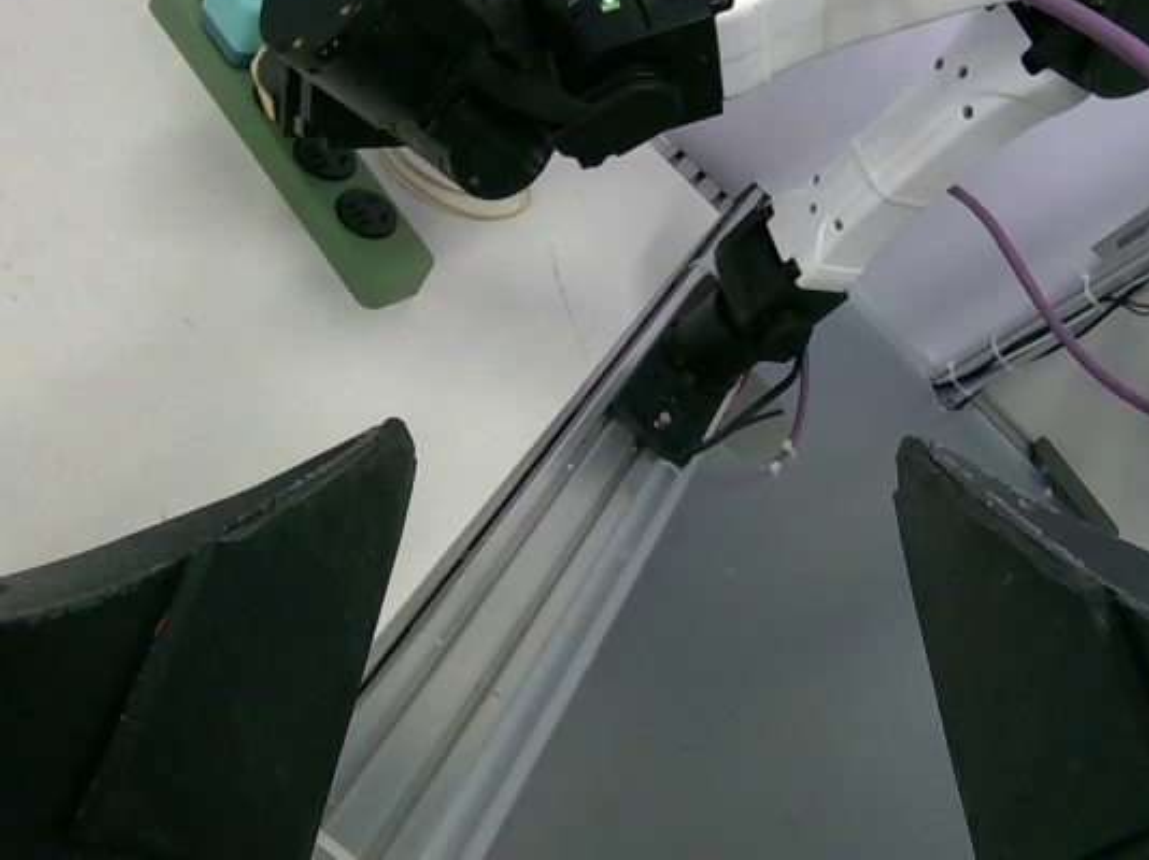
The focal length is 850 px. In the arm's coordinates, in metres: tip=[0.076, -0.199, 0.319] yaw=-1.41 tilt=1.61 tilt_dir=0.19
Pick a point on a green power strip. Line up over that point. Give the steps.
Green power strip: at (384, 269)
Going straight down, the gripper lands at: (201, 804)
Error right in the picture ≈ -0.010 m (measured parallel to the ground, though from here the point appears right of the landing spot)
Error up in the picture ≈ 0.285 m
Picture right, in the arm's axes = (cos(yaw), sin(yaw)) = (cos(-1.41), sin(-1.41)) = (0.160, -0.987)
Picture up, in the arm's axes = (-sin(yaw), cos(yaw)) = (0.987, 0.160)
Move = error right × picture right + error up × picture up = -0.010 × (0.160, -0.987) + 0.285 × (0.987, 0.160) = (0.280, 0.055) m
New position = tip + move = (0.076, -0.199) + (0.280, 0.055) = (0.356, -0.144) m
Distance to move = √(0.280² + 0.055²) = 0.285 m
Lined up before moving (within 0.02 m)? 0.285 ≥ 0.02, so no
